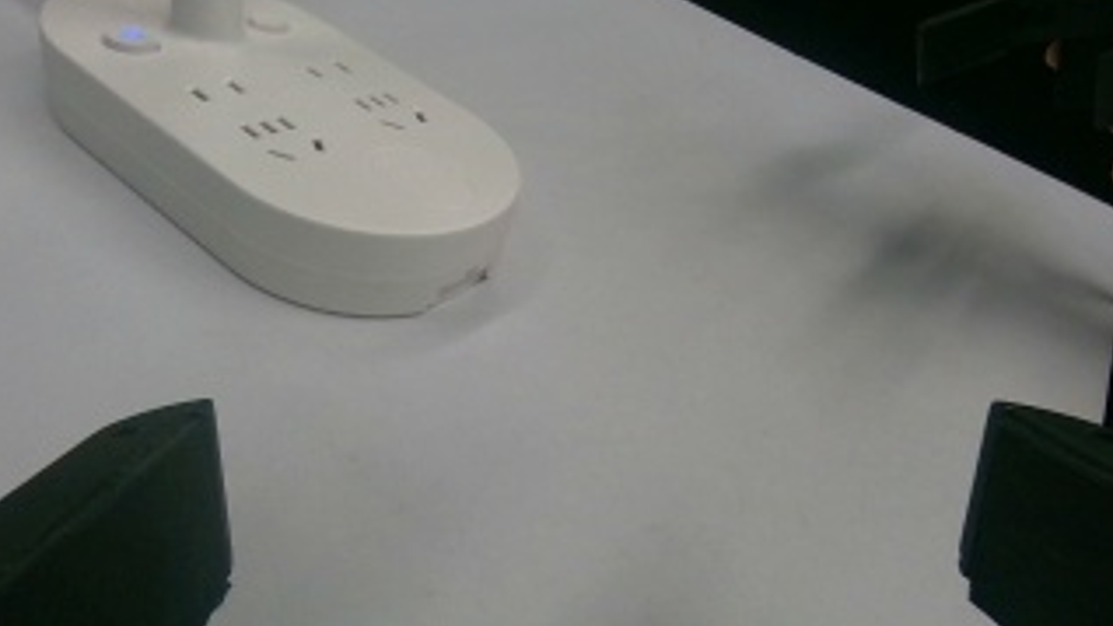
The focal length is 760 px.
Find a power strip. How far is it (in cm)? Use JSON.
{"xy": [316, 166], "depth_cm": 21.6}
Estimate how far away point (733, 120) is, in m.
0.41
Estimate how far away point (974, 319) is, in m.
0.32
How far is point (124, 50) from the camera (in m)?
0.23
